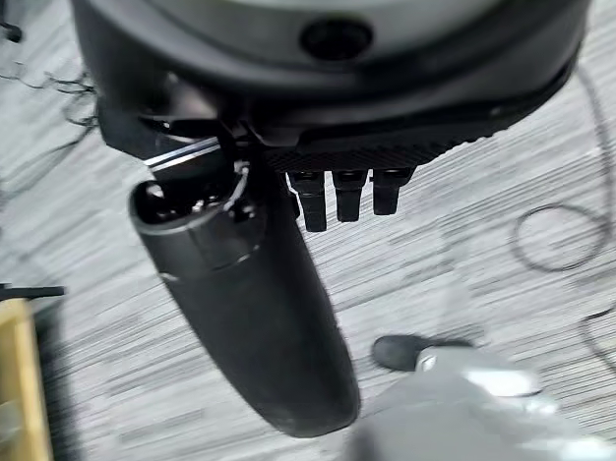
Pixel (8, 101) lies at roughly 50.8 inches from the camera.
The 3D distance between pixel (582, 372) and pixel (608, 44) comes to 22.8 inches.
From where the picture was taken, pixel (582, 372) is about 19.0 inches away.
The 3D distance between pixel (572, 144) and pixel (8, 101) comes to 78.1 inches.
In the real scene, pixel (565, 302) and pixel (194, 327) are separated by 25.8 inches, point to point.
Of pixel (186, 100) and pixel (572, 144), the one with the larger depth is pixel (572, 144).
